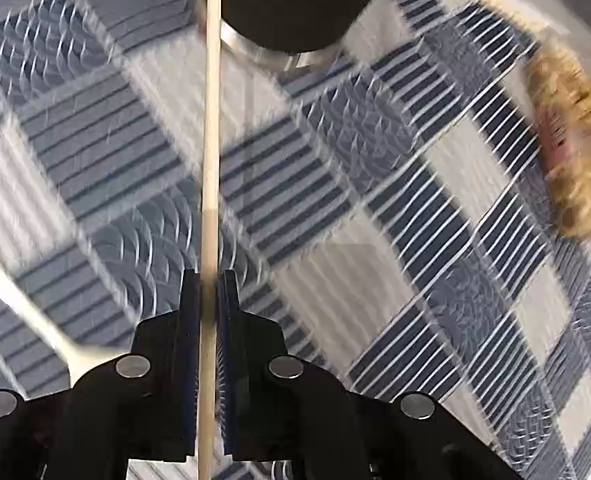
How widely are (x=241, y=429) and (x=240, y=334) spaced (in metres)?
0.025

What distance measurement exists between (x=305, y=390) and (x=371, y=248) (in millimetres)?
193

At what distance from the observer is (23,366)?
6.99 inches

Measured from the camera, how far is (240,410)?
0.250ft

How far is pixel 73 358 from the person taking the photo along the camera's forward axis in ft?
0.616

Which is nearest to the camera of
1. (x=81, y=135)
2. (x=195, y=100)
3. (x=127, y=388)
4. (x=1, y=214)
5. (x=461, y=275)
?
(x=127, y=388)

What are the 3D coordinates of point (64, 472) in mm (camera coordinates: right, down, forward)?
(-33, 38, 52)

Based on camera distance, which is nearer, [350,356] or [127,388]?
[127,388]

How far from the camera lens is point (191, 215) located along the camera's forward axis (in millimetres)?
224

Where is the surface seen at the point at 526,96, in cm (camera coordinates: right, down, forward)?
(23.9, -12.9, 36.5)

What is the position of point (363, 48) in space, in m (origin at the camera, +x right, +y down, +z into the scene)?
(0.055, -0.137, 0.290)

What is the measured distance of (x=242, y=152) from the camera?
241 millimetres

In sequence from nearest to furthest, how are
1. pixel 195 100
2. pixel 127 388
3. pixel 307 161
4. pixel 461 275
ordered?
pixel 127 388
pixel 195 100
pixel 307 161
pixel 461 275

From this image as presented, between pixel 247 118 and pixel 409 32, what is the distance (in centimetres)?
17.4

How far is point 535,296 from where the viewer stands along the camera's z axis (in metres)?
0.329

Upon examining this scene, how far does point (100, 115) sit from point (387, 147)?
186 mm

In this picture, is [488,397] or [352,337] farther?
[488,397]

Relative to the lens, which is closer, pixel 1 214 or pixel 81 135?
pixel 1 214

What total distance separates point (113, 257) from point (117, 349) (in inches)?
1.90

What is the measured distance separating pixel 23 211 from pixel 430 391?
275 millimetres

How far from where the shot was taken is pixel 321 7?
8.11 inches

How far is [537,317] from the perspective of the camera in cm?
32.8

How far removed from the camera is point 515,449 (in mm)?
304
